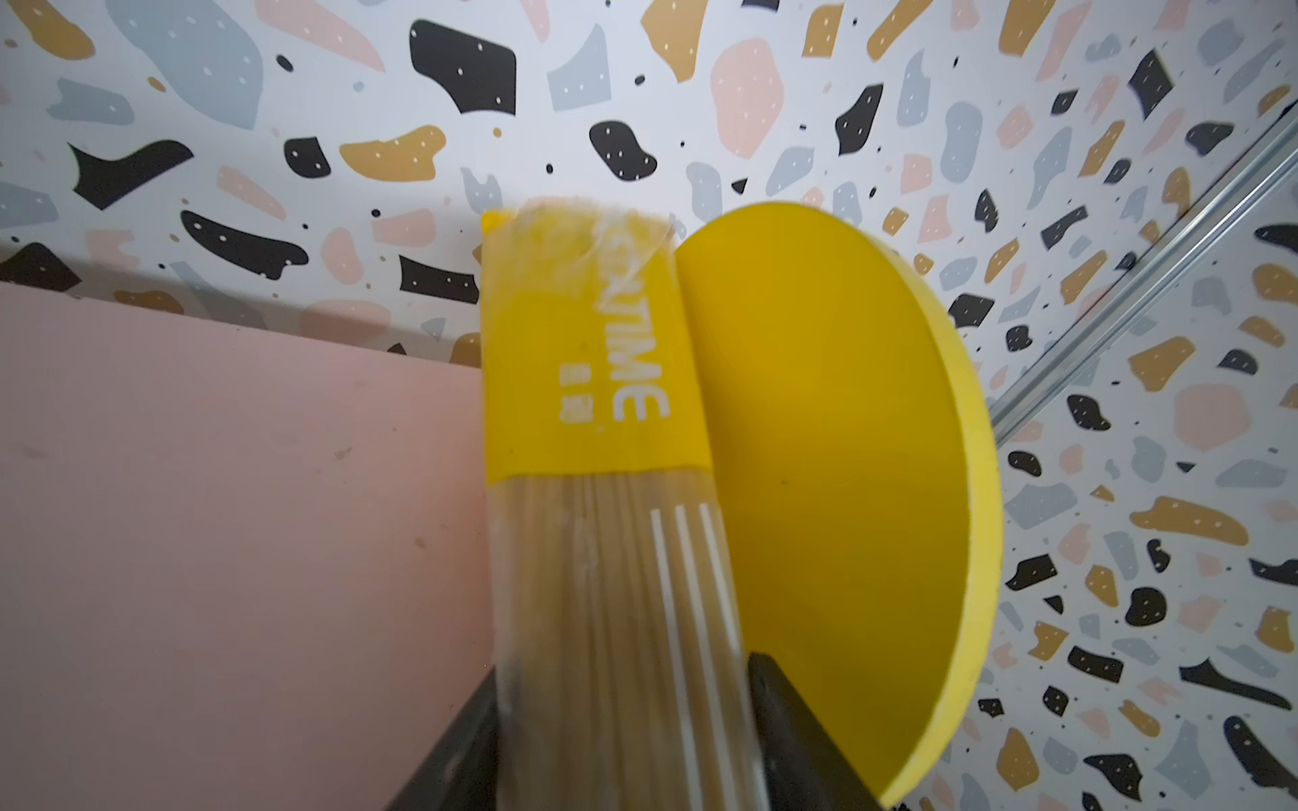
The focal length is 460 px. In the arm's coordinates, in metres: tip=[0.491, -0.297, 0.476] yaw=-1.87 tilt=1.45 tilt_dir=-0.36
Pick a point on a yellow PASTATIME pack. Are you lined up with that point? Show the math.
Yellow PASTATIME pack: at (588, 361)
Spot straight below the gripper: (637, 687)
Error right in the image ≈ -0.030 m
Error up in the image ≈ 0.039 m
Image right, in the arm's axes = (cos(yaw), sin(yaw)) = (cos(-1.87), sin(-1.87)) = (-0.295, -0.956)
Image up, in the arm's axes = (-sin(yaw), cos(yaw)) = (0.956, -0.295)
Move = error right × image right + error up × image up = -0.030 × (-0.295, -0.956) + 0.039 × (0.956, -0.295) = (0.046, 0.017) m
Target = tip + move = (0.491, -0.297) + (0.046, 0.017) = (0.537, -0.280) m
Distance to move = √(0.046² + 0.017²) = 0.049 m
Lined up (within 0.02 m)? 0.049 ≥ 0.02, so no
